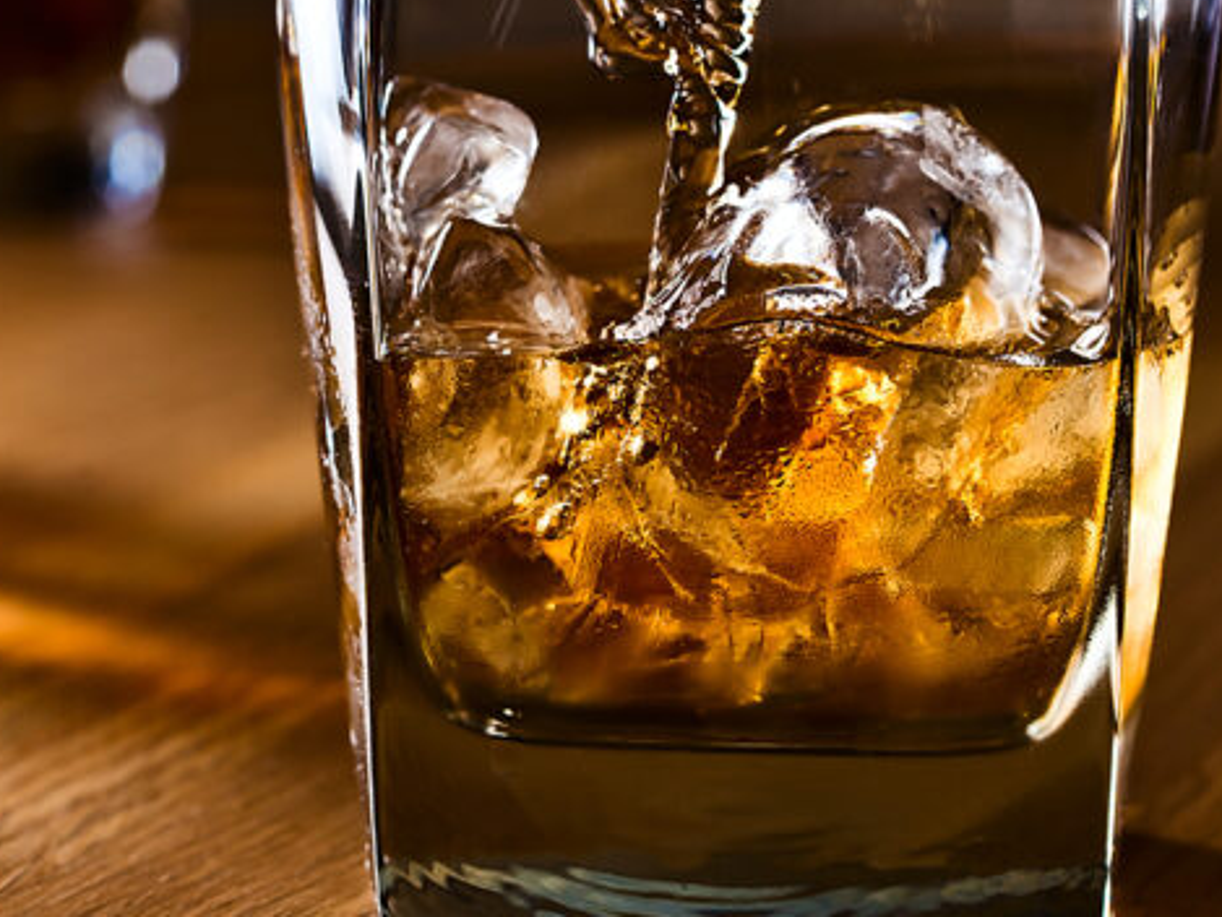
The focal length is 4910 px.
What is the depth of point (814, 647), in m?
0.430
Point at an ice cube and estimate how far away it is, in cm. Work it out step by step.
Position in the image: (868, 235)
Endpoints: (681, 248), (1038, 225)
Span in pixels = sqrt((1038 - 681)**2 + (248 - 225)**2) = 358 px
Actual span ~ 3.2 cm
Distance from the camera = focal length * actual span / span in pixels = 4910 * 3.2 / 358 = 43.9 cm
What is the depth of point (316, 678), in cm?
53.9
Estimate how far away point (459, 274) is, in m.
0.438
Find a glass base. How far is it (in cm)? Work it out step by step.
Position in the image: (738, 824)
Endpoints: (373, 819), (1111, 829)
Span in pixels = sqrt((1111 - 373)**2 + (829 - 819)**2) = 738 px
Actual span ~ 6.6 cm
Distance from the camera = focal length * actual span / span in pixels = 4910 * 6.6 / 738 = 43.9 cm
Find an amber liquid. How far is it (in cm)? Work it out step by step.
Position in the image: (751, 532)
Endpoints: (399, 527), (1098, 537)
Span in pixels = sqrt((1098 - 399)**2 + (537 - 527)**2) = 699 px
Actual span ~ 6.2 cm
Distance from the camera = focal length * actual span / span in pixels = 4910 * 6.2 / 699 = 43.6 cm
